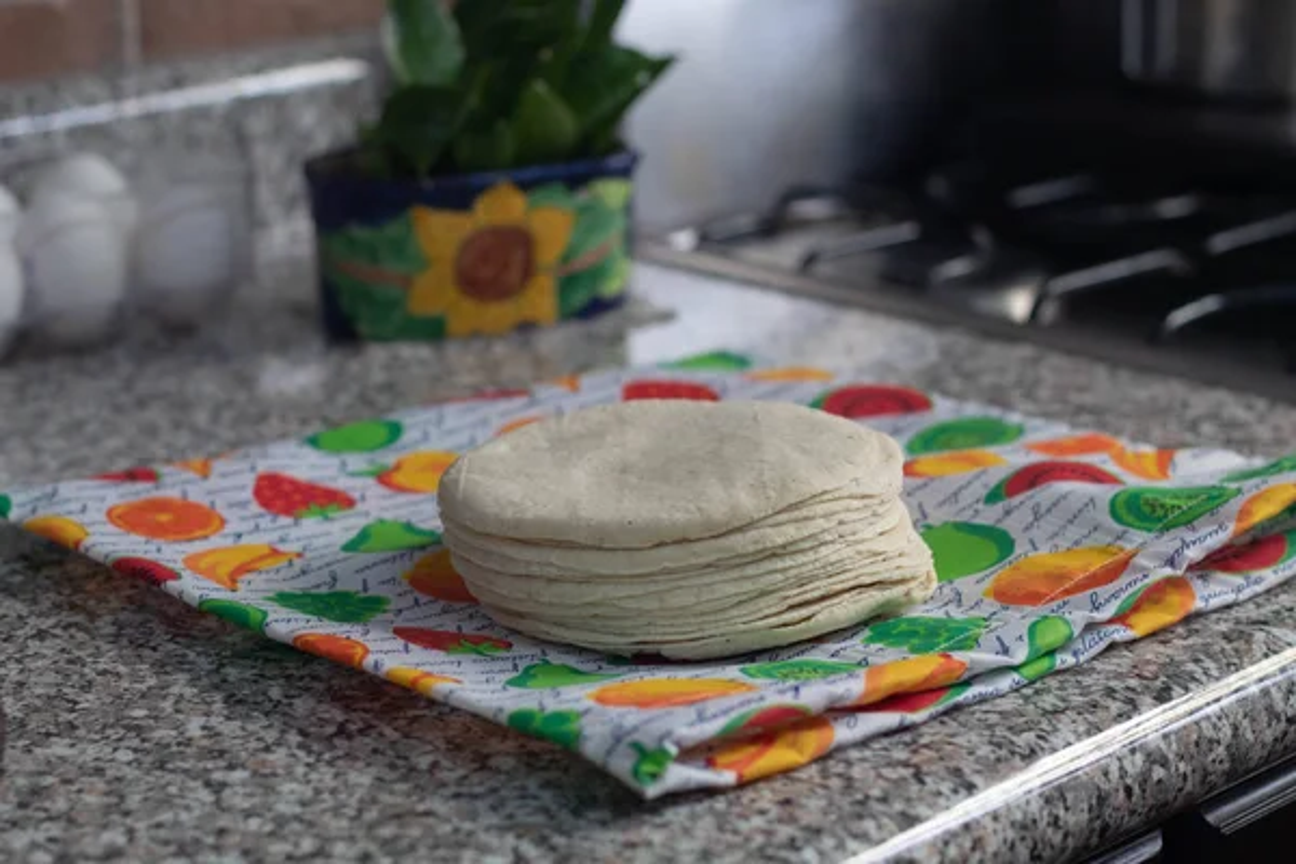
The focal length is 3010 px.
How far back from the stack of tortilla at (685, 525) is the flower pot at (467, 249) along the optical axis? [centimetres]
36.0
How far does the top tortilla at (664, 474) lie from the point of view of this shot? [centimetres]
95.4
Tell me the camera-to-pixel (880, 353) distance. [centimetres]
127.1
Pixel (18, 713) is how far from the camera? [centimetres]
92.8
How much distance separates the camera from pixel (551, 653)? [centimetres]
93.6
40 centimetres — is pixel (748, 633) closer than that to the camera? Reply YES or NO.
NO
